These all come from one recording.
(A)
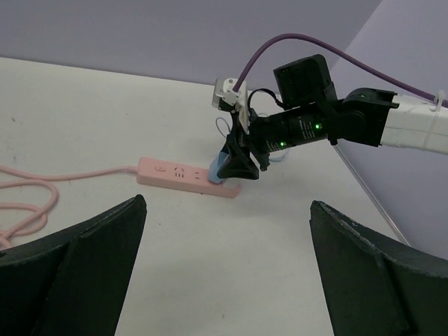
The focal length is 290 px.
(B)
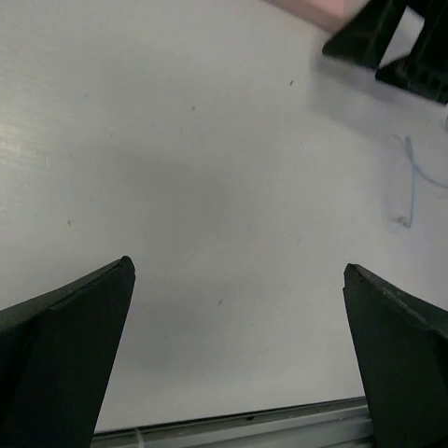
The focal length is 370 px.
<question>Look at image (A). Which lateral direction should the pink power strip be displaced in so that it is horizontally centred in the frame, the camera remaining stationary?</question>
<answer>right</answer>
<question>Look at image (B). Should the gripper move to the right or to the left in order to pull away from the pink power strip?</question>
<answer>left</answer>
